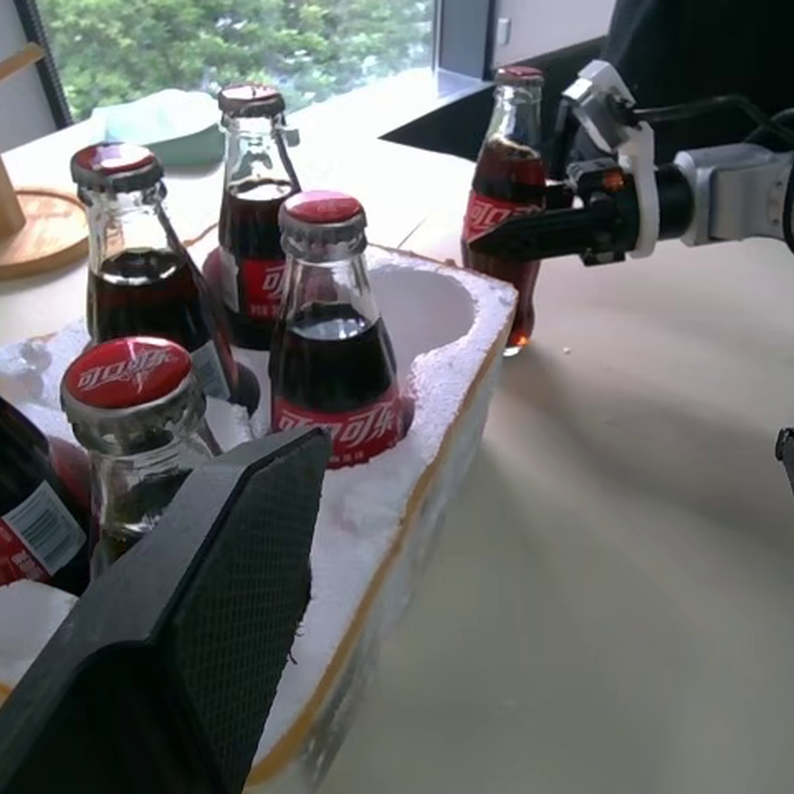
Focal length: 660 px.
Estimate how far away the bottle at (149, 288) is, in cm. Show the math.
Actual size ≈ 4.5 cm
Endpoints: (86, 317), (196, 268)
Apparent size = √((196 − 86)² + (317 − 268)²) = 120 px
Depth = focal length × actual size ÷ apparent size = 660 × 4.5 ÷ 120 = 24.8 cm
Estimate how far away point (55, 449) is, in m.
0.21
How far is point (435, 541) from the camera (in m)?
0.32
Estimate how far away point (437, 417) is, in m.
0.27
